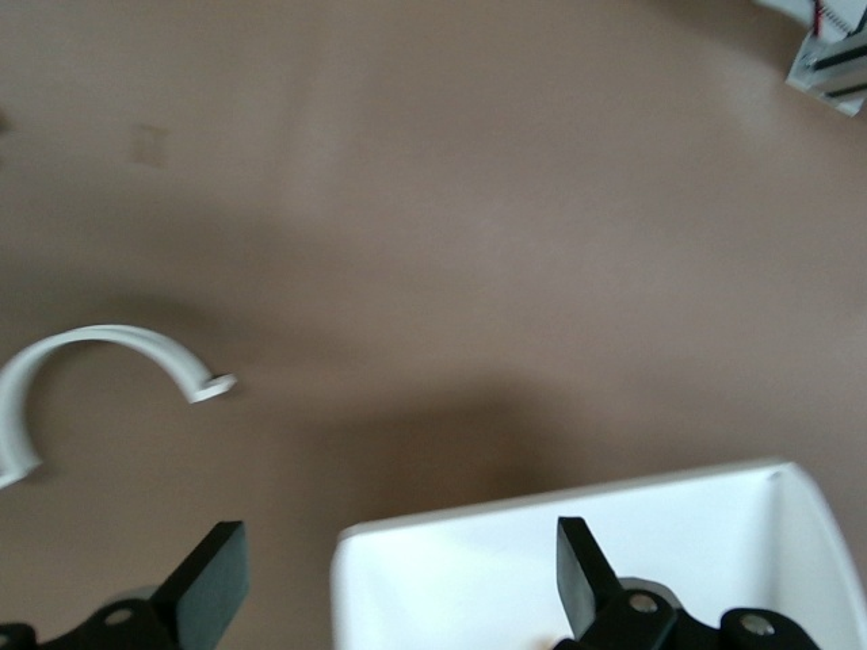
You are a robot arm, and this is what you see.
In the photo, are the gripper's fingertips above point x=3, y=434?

no

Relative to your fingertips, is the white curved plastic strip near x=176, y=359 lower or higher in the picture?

higher

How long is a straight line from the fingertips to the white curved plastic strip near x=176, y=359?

0.332 m

